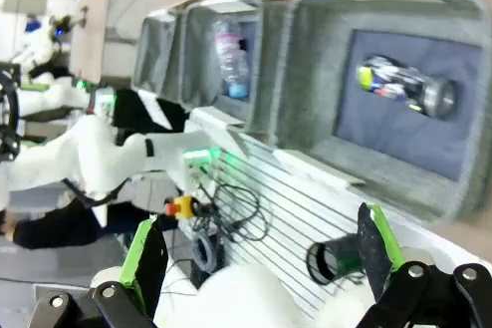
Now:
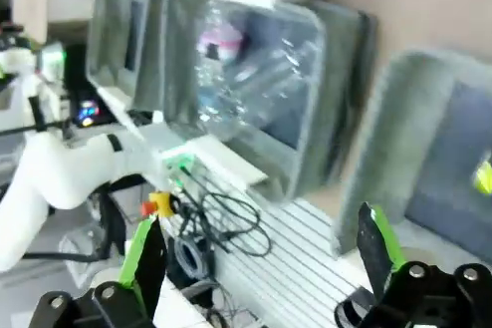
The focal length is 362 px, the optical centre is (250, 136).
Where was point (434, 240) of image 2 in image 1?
[354, 148]
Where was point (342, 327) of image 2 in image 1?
[314, 277]
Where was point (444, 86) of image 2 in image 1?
[345, 35]
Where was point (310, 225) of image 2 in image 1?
[294, 198]
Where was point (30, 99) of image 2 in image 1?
hidden
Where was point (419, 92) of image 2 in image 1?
[326, 39]
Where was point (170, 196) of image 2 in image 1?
[192, 199]
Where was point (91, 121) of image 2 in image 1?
hidden
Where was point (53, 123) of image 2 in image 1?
hidden
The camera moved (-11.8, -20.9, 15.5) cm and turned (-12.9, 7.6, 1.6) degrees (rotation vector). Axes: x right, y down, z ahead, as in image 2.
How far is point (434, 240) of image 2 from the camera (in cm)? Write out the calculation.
Same point in image 1: (354, 148)
Lens distortion: too large to triangulate
Depth ≈ 33.9 cm
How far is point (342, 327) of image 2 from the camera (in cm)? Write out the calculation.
Same point in image 1: (314, 277)
Lens distortion: too large to triangulate
Depth ≈ 53.7 cm
